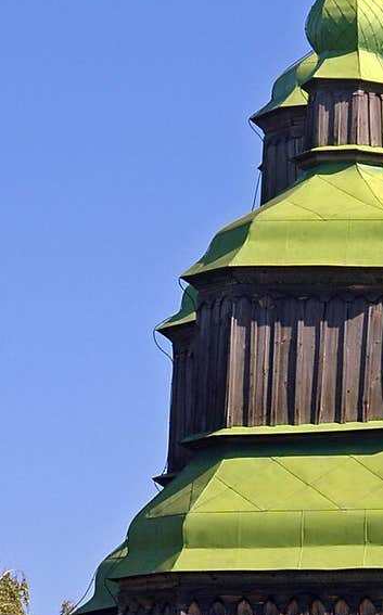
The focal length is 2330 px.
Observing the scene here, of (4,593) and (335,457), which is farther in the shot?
(4,593)

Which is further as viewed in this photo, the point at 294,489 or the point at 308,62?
the point at 308,62

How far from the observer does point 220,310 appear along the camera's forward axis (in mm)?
31632

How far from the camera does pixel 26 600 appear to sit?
135ft

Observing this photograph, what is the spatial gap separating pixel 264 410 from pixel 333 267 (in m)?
2.14

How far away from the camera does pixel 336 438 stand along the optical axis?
3052cm

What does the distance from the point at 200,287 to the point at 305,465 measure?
3343 mm

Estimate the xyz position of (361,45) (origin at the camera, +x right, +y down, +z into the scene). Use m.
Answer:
(2.55, -3.93, 34.94)

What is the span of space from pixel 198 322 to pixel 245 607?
15.4 feet

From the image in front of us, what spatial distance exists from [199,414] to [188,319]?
5.97 metres

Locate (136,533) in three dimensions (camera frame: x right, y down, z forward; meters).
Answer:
(-0.72, 2.93, 30.34)

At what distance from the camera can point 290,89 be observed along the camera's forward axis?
1617 inches

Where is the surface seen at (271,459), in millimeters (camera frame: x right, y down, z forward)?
(1048, 1984, 30420)

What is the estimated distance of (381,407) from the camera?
30.6 metres

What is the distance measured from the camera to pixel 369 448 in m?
30.4

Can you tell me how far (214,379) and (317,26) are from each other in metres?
6.70

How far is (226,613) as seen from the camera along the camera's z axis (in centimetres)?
2903

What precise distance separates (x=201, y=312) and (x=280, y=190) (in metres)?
8.43

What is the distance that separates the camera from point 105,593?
114 ft

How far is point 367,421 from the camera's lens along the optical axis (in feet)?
100

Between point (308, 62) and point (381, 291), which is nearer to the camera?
point (381, 291)
